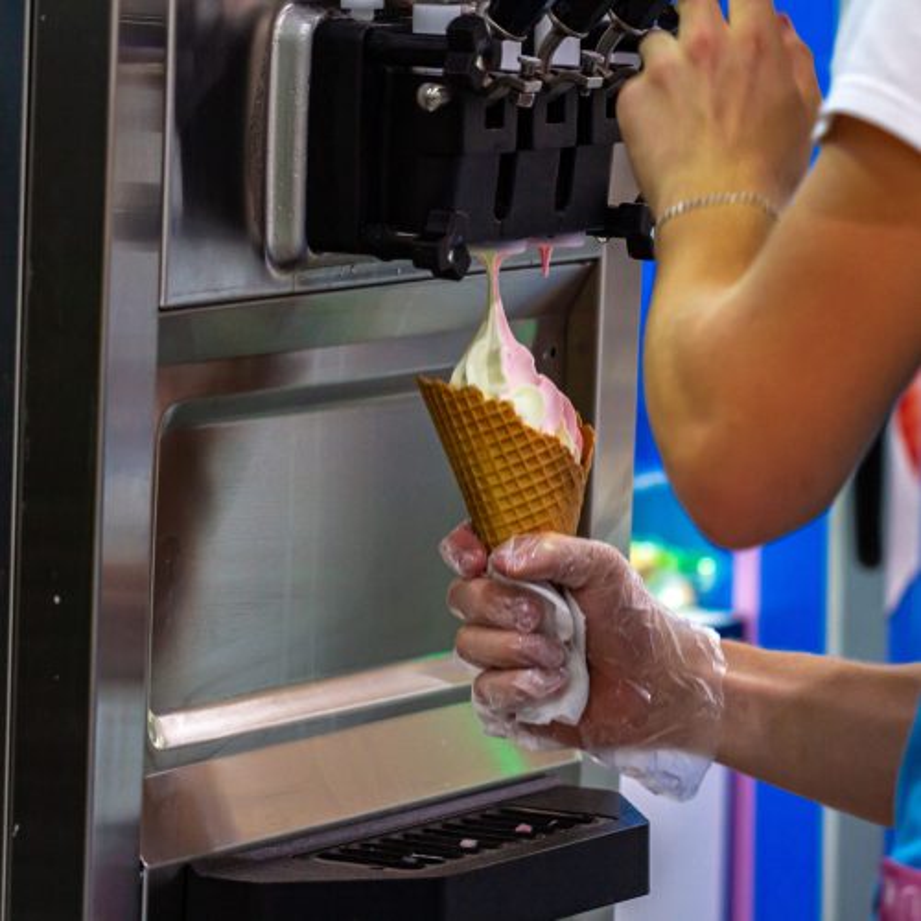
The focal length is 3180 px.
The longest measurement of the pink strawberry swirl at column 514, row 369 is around 0.13 metres.
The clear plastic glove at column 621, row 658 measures 0.12 metres across.
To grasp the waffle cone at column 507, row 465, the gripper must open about 0.08 metres.
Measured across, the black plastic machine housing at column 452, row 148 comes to 0.19 metres.
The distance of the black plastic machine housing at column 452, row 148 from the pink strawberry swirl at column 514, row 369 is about 0.15 metres.
